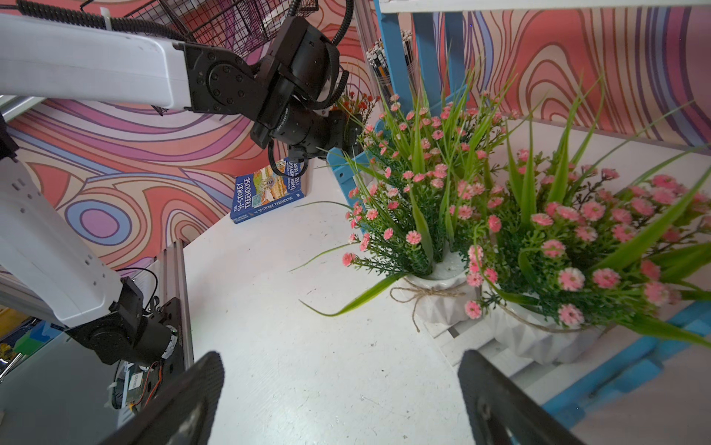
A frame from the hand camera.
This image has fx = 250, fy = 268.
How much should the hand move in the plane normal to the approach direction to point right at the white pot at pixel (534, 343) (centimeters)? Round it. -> 16 cm right and 9 cm down.
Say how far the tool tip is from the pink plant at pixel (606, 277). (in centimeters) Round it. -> Around 15 cm.
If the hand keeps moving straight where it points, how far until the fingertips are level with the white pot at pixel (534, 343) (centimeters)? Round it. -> Around 8 cm.
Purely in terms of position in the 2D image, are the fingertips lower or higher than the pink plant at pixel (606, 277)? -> Lower.
